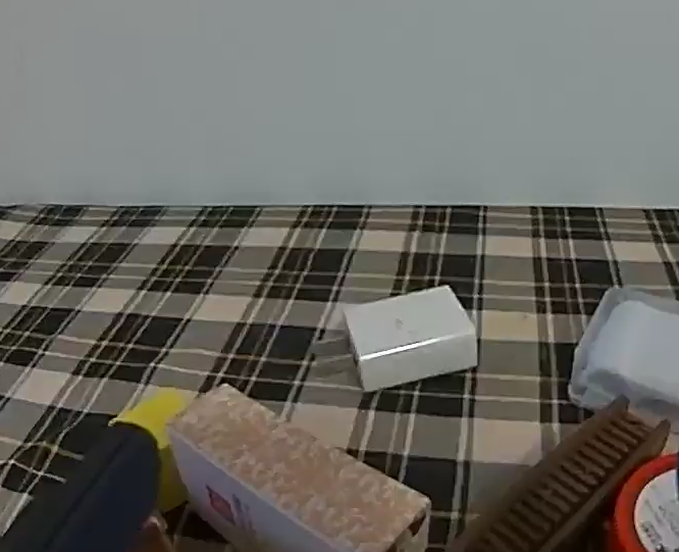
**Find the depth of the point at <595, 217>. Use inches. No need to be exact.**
14

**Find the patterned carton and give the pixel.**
<298, 498>

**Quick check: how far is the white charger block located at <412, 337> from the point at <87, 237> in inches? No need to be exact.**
10

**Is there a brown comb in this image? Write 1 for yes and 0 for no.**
1

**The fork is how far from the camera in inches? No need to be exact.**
Not visible.

